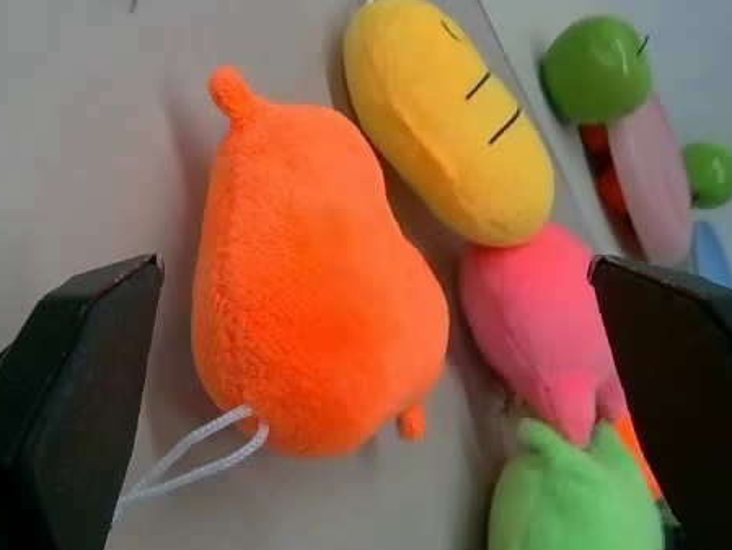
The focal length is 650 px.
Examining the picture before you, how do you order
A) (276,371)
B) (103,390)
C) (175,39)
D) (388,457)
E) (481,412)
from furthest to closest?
(481,412) → (388,457) → (175,39) → (276,371) → (103,390)

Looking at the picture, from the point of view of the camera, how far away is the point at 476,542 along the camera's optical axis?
9.51 inches

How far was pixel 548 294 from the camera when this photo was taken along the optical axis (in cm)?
24.4

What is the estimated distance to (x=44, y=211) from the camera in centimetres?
13.7

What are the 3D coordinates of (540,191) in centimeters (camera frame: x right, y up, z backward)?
(6.6, 3.2, -24.7)

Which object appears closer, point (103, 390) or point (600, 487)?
point (103, 390)

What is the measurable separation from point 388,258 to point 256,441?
0.056 m

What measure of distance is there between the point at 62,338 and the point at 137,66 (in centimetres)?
11.8

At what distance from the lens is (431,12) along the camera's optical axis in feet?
0.805

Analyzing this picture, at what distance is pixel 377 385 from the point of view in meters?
0.158

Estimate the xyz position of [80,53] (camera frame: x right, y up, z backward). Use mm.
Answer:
(-71, 55, -152)

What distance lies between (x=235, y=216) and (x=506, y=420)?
17.6 centimetres

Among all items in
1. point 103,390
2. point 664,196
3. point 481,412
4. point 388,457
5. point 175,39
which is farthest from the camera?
point 664,196

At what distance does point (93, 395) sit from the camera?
2.88 inches

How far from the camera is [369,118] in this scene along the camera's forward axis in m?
0.238

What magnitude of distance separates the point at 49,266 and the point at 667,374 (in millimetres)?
119

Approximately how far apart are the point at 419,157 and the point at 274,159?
0.090 m

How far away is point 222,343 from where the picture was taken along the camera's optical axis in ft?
0.460

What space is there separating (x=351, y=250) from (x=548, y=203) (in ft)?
0.404

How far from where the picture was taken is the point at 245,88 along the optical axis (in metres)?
0.172

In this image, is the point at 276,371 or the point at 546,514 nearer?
the point at 276,371

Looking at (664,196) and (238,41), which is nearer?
(238,41)

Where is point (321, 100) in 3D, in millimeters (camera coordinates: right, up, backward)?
(-16, 62, -225)
